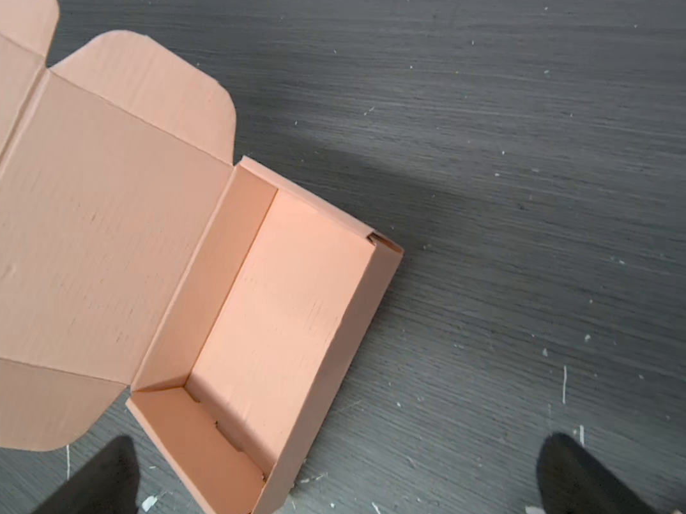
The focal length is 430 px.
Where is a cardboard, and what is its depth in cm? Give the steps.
Location: (120, 261)
Edges: (30, 449), (201, 73)
Span in pixels = √((201 − 30)² + (449 − 73)²) = 413 px
Physical span ≈ 21.2 cm
Depth = focal length × physical span ÷ span in pixels = 430 × 21.2 ÷ 413 = 22.1 cm
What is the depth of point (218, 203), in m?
0.257
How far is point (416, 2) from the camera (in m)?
0.327
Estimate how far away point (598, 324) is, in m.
0.217
